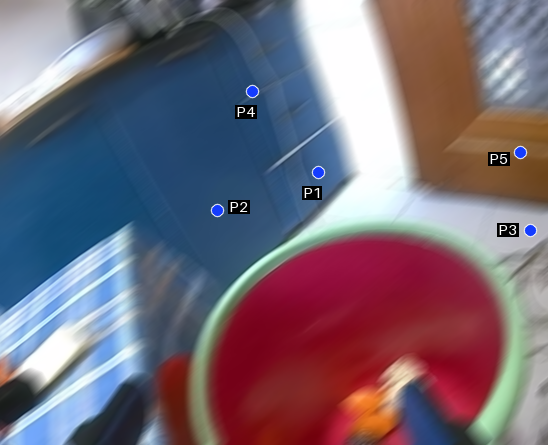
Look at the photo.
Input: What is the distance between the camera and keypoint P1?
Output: It's about 132.2 cm away.
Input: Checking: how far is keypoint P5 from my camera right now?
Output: Maybe 89.2 cm.
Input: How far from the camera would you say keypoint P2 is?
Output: Roughly 103.0 cm.
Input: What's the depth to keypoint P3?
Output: About 90.5 cm from the camera.
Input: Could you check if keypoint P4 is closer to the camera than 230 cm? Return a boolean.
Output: True
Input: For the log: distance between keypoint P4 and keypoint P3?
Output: I get 94.4 cm.
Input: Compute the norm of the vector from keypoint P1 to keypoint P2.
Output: Around 45.9 cm, point to point.
